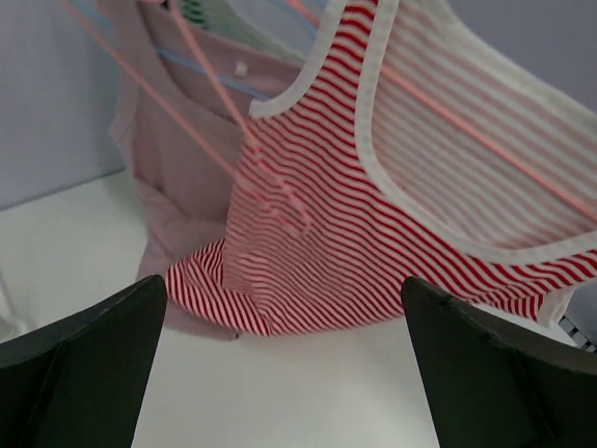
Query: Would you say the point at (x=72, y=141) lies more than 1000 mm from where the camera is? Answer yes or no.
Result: no
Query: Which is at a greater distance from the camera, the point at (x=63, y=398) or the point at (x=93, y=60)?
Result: the point at (x=93, y=60)
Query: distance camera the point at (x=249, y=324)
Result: 506 mm
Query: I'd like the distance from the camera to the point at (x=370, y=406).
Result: 587 mm
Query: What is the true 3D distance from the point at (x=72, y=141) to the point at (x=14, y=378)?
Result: 673 mm
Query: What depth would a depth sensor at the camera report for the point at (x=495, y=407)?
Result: 85 mm
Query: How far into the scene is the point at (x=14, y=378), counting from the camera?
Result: 66 mm
